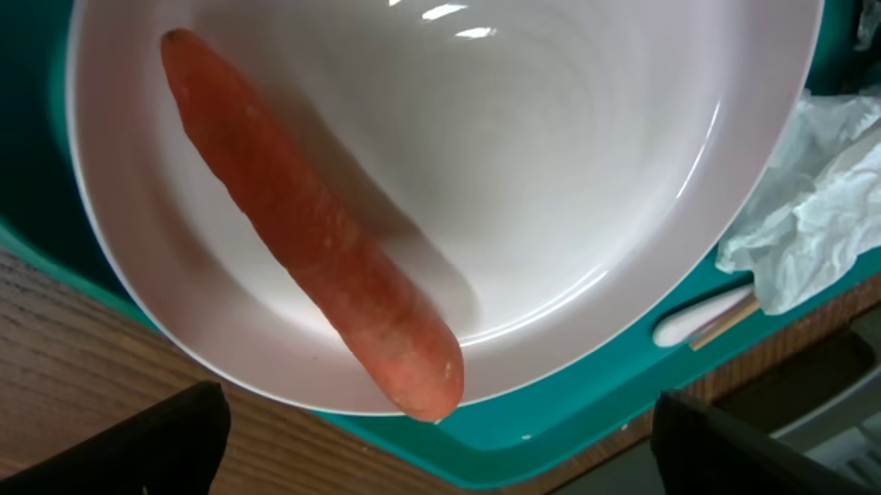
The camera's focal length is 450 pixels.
How far to the left or right of where the gripper is pointing is the teal serving tray near 512,435? Report lengths in cm. Answer in JSON. Positive means right. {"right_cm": 4}
How far to the left or right of where the gripper is pointing is the white bowl near 537,135? Report lengths in cm. Answer in JSON. Use signs: + is right. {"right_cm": 3}
To line the tool tip up with the white bowl near 537,135, do you move up or down in the image? Answer in JSON. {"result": "up"}
How far is the teal serving tray near 512,435 in front of your fingers, counting only the gripper's forward direction? Report lengths in cm. Answer in JSON. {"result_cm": 11}
